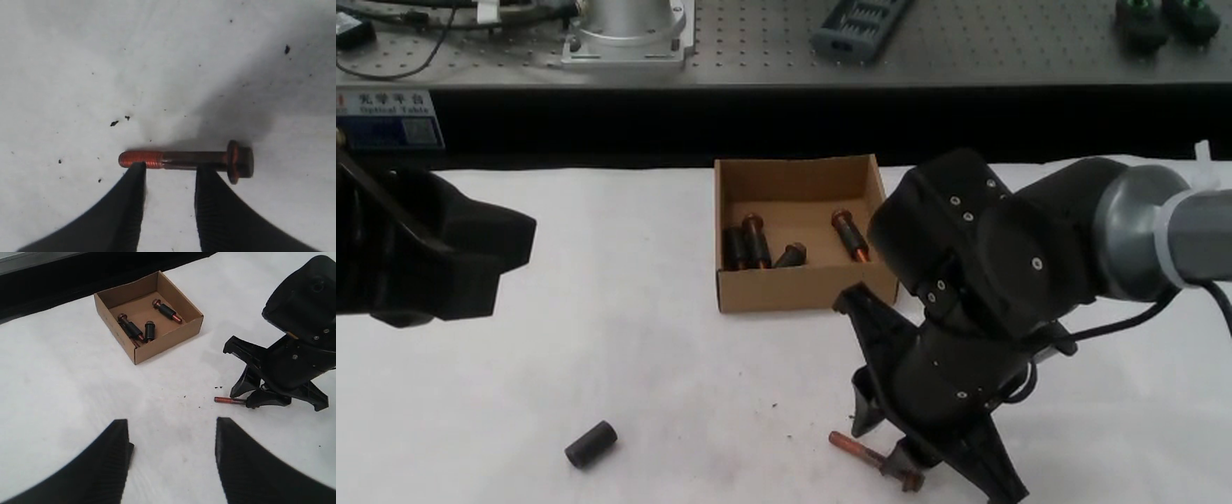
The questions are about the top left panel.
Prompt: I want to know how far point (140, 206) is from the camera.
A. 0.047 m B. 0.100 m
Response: B

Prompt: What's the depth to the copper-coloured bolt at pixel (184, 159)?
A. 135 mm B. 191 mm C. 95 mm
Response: A

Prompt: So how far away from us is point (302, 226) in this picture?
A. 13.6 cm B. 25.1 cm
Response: A

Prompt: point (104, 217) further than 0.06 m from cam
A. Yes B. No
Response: A

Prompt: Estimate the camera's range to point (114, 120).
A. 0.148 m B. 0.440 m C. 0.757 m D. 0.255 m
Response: A

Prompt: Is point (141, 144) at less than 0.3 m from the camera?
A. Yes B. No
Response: A

